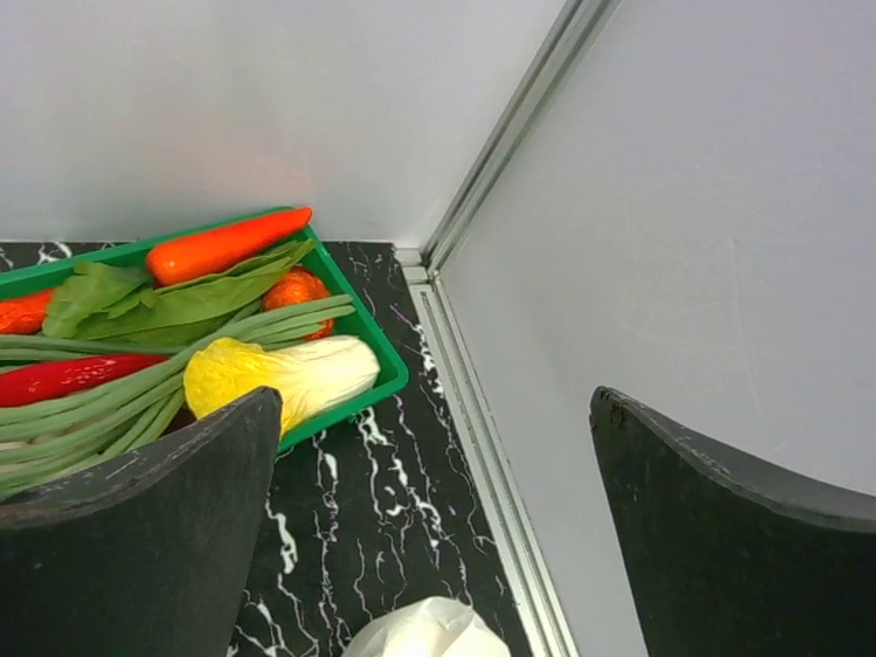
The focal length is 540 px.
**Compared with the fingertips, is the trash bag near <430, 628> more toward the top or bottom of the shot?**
Bottom

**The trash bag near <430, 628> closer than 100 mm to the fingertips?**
No

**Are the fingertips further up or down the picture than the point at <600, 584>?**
Up

